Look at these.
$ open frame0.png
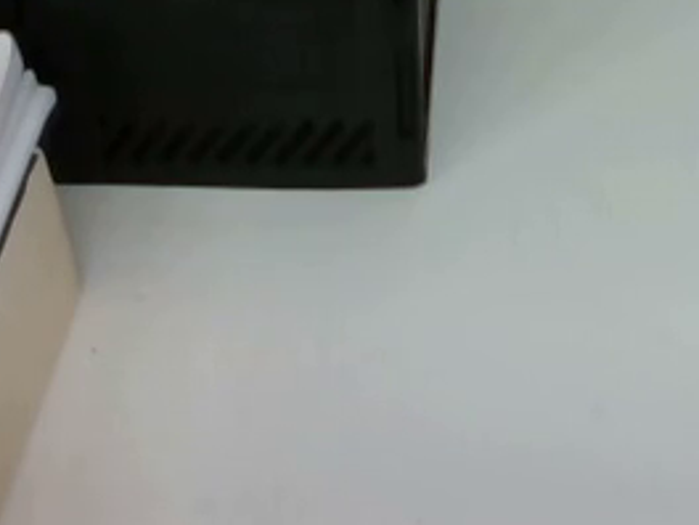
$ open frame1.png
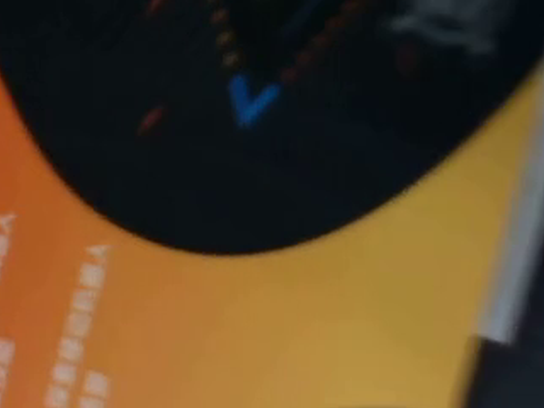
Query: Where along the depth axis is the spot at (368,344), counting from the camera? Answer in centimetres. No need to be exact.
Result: 16
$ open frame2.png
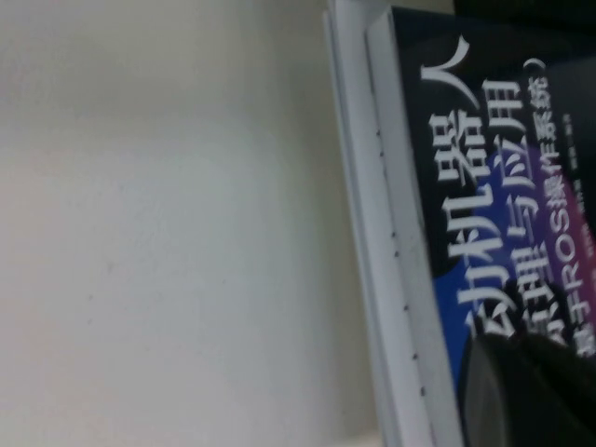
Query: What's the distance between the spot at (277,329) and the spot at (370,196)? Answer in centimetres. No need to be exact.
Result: 7
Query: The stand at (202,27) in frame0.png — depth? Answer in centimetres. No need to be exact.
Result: 35
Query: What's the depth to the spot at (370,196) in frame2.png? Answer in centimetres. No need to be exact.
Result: 23
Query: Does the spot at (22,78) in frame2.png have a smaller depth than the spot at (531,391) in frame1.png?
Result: no
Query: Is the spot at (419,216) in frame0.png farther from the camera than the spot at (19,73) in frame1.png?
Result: yes
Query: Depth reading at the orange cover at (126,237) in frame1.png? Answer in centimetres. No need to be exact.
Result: 17
